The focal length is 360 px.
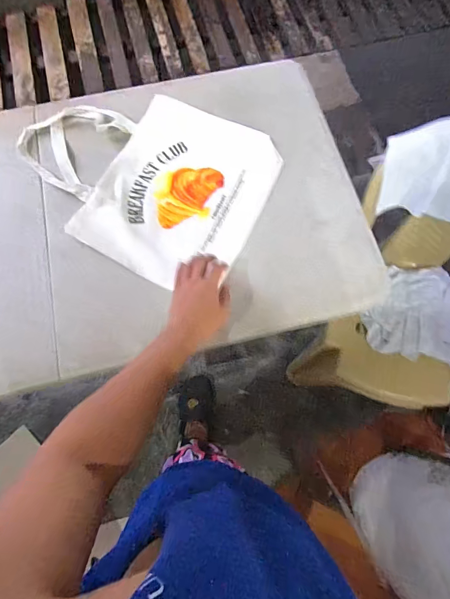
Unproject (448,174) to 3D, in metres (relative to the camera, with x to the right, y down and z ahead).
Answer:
(0.488, -0.275, 0.769)

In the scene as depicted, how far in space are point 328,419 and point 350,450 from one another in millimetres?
126

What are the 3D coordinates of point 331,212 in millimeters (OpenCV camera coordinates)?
(212, -173, 705)

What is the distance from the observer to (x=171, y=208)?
71.2 centimetres

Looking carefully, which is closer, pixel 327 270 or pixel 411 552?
pixel 327 270

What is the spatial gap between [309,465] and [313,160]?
1.082 meters

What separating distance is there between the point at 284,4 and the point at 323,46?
0.452 meters

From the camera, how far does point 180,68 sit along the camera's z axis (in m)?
1.925

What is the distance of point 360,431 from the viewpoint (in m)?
1.306

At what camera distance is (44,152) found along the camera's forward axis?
0.750 meters

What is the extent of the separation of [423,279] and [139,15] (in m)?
2.227

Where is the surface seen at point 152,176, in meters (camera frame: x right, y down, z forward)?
(-0.148, -0.254, 0.732)

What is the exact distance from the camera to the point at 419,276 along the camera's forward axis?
3.267ft

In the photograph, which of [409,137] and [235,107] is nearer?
[409,137]

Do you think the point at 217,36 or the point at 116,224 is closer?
the point at 116,224

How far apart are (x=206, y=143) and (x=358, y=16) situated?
84.30 inches

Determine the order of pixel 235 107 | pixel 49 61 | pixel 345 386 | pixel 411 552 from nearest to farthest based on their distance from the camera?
pixel 235 107
pixel 345 386
pixel 411 552
pixel 49 61

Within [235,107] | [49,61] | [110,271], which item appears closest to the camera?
[110,271]

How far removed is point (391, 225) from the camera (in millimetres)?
945

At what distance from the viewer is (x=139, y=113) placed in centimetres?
77.2

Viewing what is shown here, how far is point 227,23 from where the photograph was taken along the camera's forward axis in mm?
2046

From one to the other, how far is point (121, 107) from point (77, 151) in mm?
139

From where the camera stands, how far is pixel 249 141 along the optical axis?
0.751 meters
